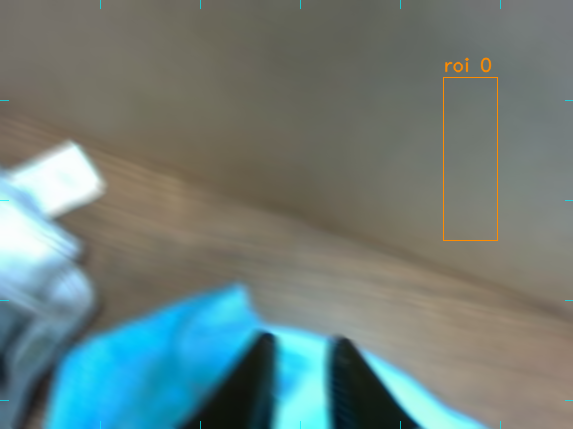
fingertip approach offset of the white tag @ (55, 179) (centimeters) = 16.3
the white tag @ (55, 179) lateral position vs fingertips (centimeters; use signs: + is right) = -16.2
